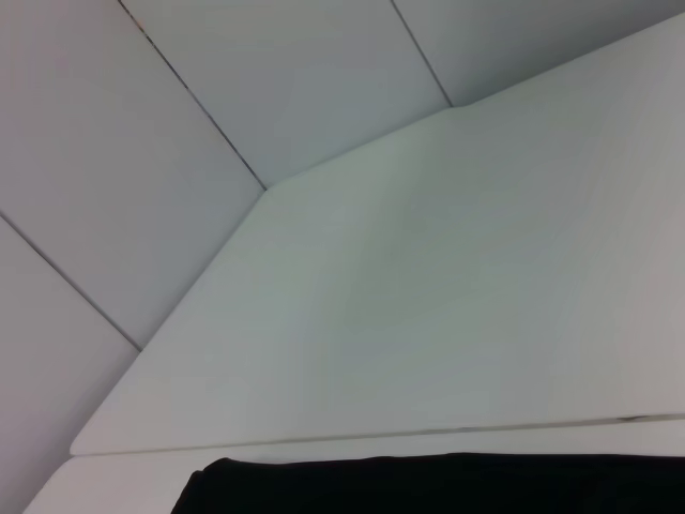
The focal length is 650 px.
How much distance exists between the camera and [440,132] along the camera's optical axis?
2.922 feet

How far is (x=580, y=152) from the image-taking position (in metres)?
0.64

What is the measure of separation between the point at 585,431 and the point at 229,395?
39.6 centimetres

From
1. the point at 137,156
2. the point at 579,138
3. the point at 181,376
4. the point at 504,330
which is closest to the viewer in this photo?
the point at 504,330

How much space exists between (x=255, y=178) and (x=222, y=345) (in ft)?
1.45

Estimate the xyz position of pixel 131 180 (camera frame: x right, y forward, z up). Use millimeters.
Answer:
(-323, 967, 117)

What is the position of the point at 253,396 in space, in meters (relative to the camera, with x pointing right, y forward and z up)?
(-0.096, 0.649, -0.138)

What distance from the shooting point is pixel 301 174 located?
3.670ft

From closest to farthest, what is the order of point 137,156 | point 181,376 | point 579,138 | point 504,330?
point 504,330 → point 579,138 → point 181,376 → point 137,156

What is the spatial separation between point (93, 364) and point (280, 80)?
1.616 feet

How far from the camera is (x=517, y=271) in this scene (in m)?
0.55

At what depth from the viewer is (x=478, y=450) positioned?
42.5cm

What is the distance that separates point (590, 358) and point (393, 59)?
0.59 meters

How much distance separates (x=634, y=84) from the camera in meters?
0.68

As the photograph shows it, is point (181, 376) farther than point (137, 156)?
No

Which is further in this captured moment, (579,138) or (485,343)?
(579,138)

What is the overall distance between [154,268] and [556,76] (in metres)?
0.62

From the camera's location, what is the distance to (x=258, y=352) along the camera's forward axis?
71.7 cm

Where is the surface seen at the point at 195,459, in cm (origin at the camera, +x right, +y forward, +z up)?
(-14.7, 62.3, -19.2)

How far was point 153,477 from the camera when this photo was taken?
64.3 cm

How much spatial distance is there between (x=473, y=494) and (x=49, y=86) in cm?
78.4

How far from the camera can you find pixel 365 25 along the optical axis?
0.88m
